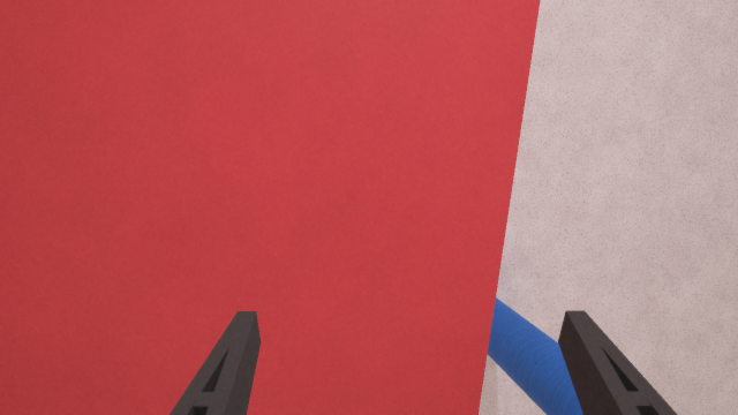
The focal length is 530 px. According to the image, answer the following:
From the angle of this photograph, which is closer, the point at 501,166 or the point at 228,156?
the point at 228,156

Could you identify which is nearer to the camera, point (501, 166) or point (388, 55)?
point (388, 55)

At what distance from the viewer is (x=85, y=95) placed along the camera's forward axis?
0.358 metres

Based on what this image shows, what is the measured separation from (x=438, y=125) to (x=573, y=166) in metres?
0.777

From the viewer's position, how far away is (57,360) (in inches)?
14.87

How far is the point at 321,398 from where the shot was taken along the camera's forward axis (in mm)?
417

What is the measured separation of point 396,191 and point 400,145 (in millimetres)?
35

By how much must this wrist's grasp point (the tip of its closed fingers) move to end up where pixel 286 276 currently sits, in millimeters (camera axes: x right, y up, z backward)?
(-72, -21, -265)

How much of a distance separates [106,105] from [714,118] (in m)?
1.200

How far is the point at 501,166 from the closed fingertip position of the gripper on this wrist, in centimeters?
30.4

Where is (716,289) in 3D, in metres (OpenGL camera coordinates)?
(0.779, -0.185, -1.191)

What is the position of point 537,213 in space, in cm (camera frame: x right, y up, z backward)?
(34.6, -1.3, -108.9)

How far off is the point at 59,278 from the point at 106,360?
68mm

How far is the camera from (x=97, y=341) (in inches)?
15.00

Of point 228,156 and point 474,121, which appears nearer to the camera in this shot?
point 228,156

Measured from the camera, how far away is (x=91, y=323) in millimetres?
379

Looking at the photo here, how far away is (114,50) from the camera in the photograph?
35.7 cm

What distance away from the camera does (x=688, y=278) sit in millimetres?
1174

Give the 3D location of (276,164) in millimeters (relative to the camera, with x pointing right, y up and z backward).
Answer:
(-67, 31, -386)

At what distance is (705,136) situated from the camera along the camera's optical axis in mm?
1133

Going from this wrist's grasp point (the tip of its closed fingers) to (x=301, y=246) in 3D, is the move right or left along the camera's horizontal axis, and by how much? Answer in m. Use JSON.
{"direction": "left", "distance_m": 0.061}

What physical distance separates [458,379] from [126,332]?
0.849ft

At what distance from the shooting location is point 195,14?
36.3 centimetres

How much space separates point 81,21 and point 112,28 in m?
0.019
